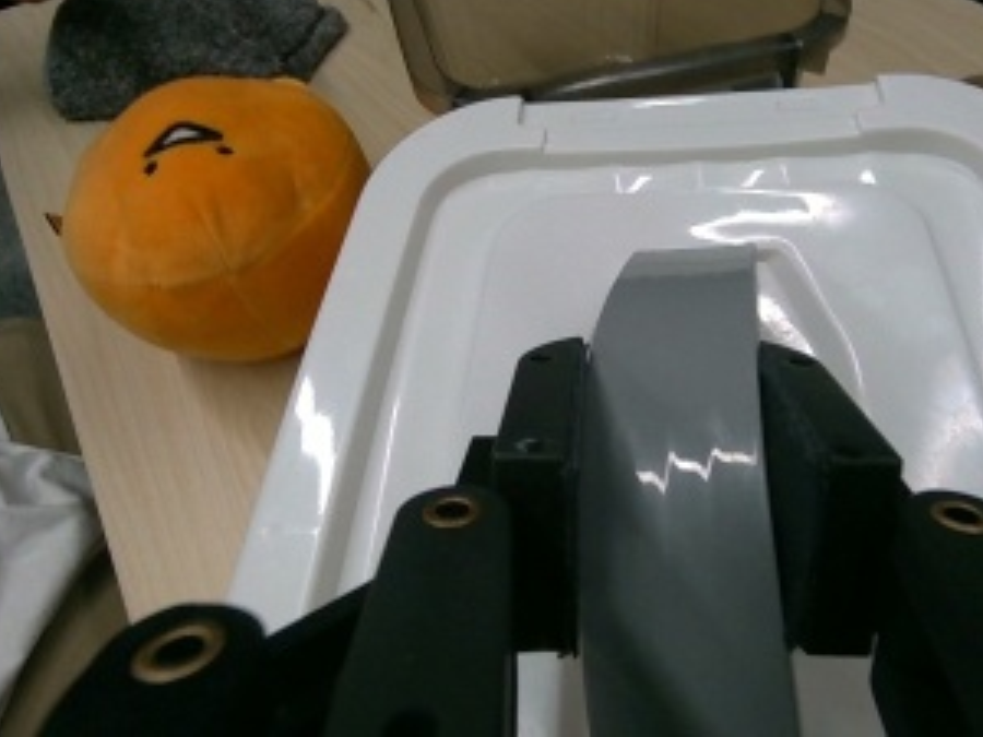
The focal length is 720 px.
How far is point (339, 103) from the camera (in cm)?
46.1
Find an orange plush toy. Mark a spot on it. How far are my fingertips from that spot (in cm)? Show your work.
Where the fingertips would meet: at (648, 385), depth ≈ 11.2 cm
Orange plush toy: at (224, 171), depth ≈ 26.3 cm
Ahead = object depth - fingertip depth = 26.3 - 11.2 = 15.1 cm
Right of the fingertips ≈ -14.5 cm
Down from the fingertips ≈ -7.0 cm
Distance = sqrt(ahead^2 + right^2 + down^2) = sqrt(15.1^2 + (-14.5)^2 + (-7.0)^2) = 22.1 cm
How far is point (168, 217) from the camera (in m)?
0.254
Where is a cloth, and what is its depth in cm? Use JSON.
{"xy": [135, 40], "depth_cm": 44.7}
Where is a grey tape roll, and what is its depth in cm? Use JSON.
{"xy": [683, 633], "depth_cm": 7.4}
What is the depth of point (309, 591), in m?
0.114
